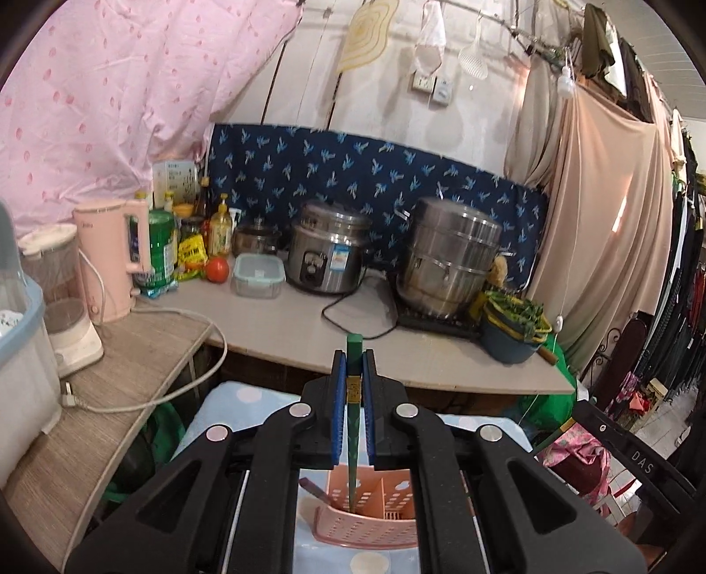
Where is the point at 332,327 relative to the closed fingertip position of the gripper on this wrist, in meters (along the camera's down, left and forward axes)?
(0.070, 0.054, 0.562)

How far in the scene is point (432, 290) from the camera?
0.736m

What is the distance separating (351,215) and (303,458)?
29.98 inches

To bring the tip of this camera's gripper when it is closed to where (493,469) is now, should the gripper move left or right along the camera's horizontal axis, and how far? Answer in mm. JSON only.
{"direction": "right", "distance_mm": 33}

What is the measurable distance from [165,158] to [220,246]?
402mm

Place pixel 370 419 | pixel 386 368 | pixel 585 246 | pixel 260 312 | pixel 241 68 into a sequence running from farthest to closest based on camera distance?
pixel 585 246, pixel 241 68, pixel 260 312, pixel 386 368, pixel 370 419

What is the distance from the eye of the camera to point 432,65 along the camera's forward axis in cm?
67.4

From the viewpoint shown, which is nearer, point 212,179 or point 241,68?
point 241,68

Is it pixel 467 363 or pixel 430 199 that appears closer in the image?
pixel 467 363

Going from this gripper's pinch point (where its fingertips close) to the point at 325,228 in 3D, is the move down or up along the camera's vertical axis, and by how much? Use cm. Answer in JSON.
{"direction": "up", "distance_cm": 20.2}

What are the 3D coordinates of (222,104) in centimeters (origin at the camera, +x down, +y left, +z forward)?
(-71.4, 51.5, 79.6)

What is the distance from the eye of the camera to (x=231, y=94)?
799 mm

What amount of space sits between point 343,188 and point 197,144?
623mm

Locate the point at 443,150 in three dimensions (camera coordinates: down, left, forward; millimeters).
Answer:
(-581, -383, 1016)

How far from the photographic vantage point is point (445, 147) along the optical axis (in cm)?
101.0

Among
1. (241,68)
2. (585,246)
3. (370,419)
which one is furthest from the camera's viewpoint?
(585,246)

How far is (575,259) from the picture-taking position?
886mm

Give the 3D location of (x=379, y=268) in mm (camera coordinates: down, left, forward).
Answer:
(-76, -110, 1149)

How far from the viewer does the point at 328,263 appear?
779 mm

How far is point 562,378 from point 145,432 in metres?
1.220

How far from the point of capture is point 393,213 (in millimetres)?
1021

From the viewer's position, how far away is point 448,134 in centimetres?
98.7

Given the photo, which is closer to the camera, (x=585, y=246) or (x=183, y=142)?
(x=183, y=142)

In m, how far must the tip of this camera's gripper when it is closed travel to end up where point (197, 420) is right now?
0.415

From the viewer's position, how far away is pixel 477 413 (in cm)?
78.3

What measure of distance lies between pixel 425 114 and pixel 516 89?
0.538 metres

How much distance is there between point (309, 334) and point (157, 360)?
14.13 inches
